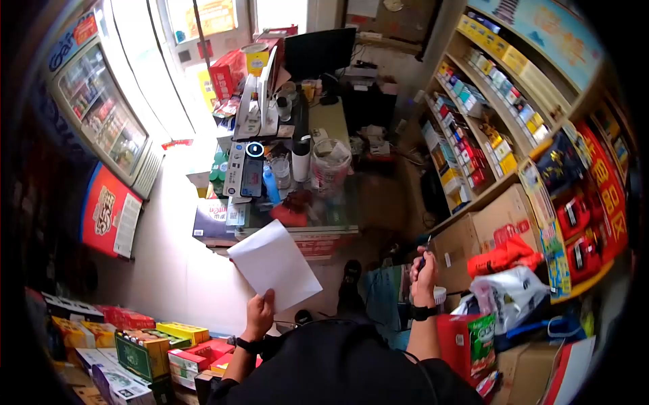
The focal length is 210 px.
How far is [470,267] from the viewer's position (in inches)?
24.39

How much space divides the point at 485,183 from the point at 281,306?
981mm

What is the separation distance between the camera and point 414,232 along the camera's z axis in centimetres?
139.6

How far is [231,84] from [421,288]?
144.7 centimetres

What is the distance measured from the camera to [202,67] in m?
1.240

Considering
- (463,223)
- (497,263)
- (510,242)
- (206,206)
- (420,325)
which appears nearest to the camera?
(420,325)

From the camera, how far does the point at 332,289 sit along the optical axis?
4.858 ft

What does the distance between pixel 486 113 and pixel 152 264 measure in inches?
115.42

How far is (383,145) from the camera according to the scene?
175.4 cm

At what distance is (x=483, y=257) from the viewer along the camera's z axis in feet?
1.943

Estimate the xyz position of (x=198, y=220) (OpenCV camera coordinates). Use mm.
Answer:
(-707, 103, 1013)

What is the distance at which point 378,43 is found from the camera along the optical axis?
1.112 metres

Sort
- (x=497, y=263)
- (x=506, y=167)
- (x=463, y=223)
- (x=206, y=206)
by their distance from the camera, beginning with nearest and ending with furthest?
(x=497, y=263)
(x=506, y=167)
(x=463, y=223)
(x=206, y=206)

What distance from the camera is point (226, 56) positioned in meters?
0.985

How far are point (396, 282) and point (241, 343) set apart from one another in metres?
0.884

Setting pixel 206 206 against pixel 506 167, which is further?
pixel 206 206

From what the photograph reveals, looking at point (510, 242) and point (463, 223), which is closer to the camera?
point (510, 242)

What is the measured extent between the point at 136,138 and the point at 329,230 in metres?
2.309

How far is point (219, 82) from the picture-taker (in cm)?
108.1

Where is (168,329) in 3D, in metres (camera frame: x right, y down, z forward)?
(-0.982, 0.805, 0.834)

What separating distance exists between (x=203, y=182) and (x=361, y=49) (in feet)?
4.906

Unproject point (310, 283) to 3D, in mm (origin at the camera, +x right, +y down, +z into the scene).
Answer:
(-34, 199, 479)

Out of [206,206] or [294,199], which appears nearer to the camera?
[294,199]
